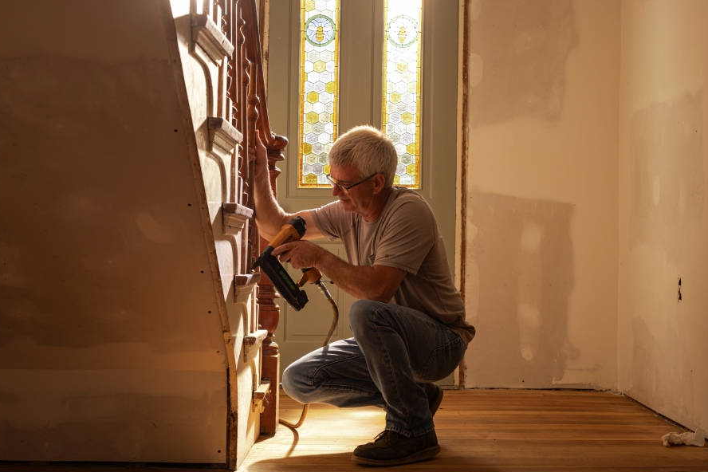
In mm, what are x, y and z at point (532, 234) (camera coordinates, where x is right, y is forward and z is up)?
(936, 3265, 10)

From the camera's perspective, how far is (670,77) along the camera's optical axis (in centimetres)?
268

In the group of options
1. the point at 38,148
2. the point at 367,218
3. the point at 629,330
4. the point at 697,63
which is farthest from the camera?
the point at 629,330

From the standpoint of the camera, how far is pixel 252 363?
6.43 ft

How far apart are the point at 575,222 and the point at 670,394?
101 centimetres

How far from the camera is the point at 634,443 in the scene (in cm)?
215

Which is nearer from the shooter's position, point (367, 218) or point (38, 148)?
point (38, 148)

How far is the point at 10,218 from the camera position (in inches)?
57.7

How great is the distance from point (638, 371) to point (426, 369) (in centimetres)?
155

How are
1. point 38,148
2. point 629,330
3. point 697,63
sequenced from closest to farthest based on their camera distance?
point 38,148 < point 697,63 < point 629,330

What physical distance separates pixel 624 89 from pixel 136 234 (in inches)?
107

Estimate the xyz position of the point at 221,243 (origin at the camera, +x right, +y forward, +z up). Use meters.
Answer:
(-0.33, 1.56, -0.02)

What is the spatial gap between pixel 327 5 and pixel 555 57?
125 cm

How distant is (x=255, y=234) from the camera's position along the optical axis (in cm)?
199

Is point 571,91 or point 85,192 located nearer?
point 85,192

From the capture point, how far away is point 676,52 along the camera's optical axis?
2630 mm

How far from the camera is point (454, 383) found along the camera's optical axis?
10.7 ft

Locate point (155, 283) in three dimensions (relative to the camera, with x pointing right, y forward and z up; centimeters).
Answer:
(-51, 157, -12)

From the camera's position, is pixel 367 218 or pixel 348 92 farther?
pixel 348 92

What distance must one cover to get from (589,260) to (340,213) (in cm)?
170

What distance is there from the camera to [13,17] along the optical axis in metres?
1.20

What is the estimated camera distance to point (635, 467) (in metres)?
1.85

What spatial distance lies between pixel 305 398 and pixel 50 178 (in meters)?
1.05
